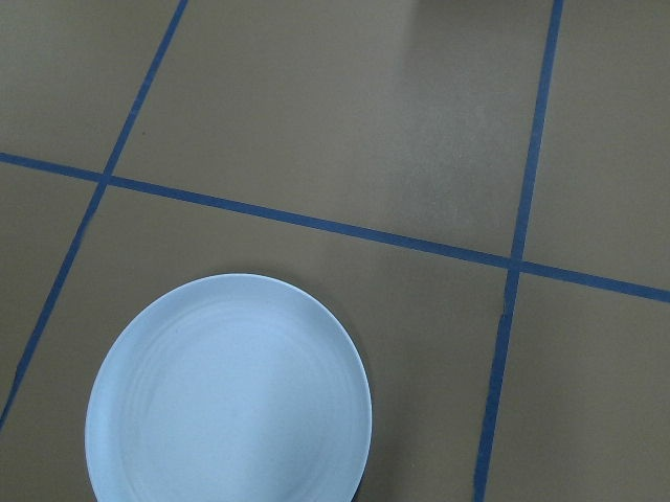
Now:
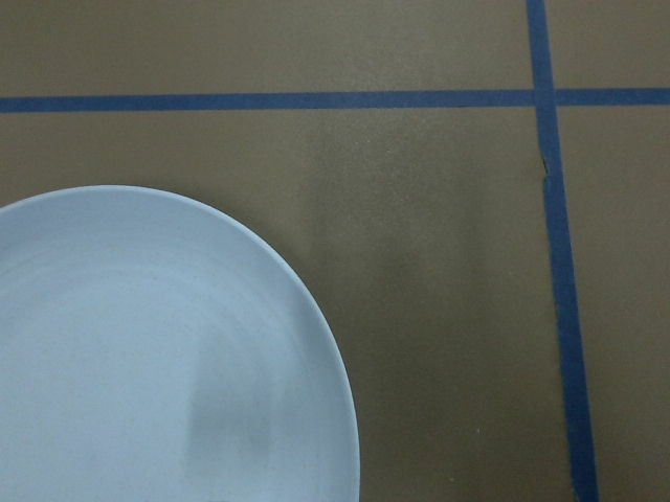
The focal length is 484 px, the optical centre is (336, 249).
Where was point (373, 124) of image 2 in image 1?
[412, 259]
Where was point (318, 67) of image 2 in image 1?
[387, 215]
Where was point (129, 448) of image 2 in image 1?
[252, 412]
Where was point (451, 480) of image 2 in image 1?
[412, 465]
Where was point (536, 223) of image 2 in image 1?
[490, 339]
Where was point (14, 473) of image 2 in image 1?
[193, 412]
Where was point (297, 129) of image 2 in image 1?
[368, 252]
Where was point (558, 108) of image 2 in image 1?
[521, 273]
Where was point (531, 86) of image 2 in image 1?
[509, 255]
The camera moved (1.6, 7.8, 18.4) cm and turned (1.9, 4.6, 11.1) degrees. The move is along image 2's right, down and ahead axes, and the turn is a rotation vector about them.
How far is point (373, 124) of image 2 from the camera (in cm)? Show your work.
Same point in image 1: (412, 259)
Lens distortion: small
With the camera's turn undone = (412, 259) rotated by (-1.9, -4.6, -11.1) degrees = (375, 264)
Shift in y = 264 − 124 = 140 px
Pixels from centre = 264 − 249 = 15 px
Depth = (focal length × move down − pixels from centre × move ahead) / shift = (484 × 7.8 − 15 × 18.4) / 140 = (3775.2 − 276) / 140 = 3499.2 / 140 = 25.0 cm
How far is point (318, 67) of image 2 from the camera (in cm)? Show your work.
Same point in image 1: (387, 215)
Lens distortion: small
With the camera's turn undone = (387, 215) rotated by (-1.9, -4.6, -11.1) degrees = (342, 226)
Shift in y = 226 − 67 = 159 px
Pixels from centre = 226 − 249 = -23 px
Depth = (focal length × move down − pixels from centre × move ahead) / shift = (484 × 7.8 − (-23) × 18.4) / 159 = (3775.2 − (-423.2)) / 159 = 4198.4 / 159 = 26.4 cm
